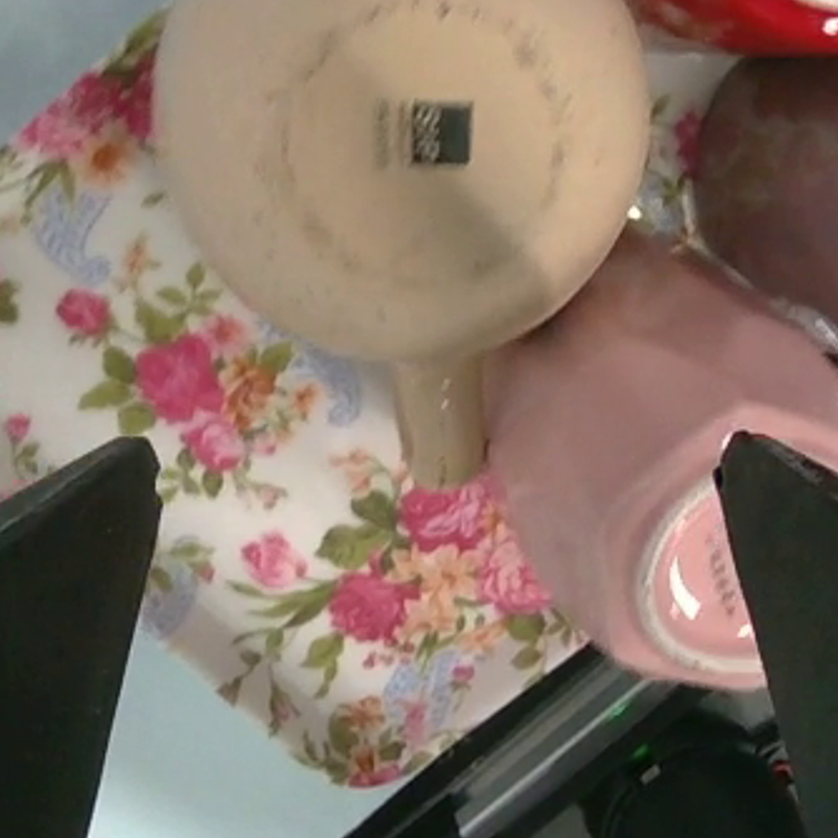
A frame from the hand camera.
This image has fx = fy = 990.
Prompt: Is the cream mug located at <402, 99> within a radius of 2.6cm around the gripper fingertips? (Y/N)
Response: N

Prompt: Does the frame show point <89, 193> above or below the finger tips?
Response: above

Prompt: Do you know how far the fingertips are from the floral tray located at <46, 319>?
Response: 14.9cm

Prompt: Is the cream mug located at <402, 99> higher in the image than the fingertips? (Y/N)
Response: Y

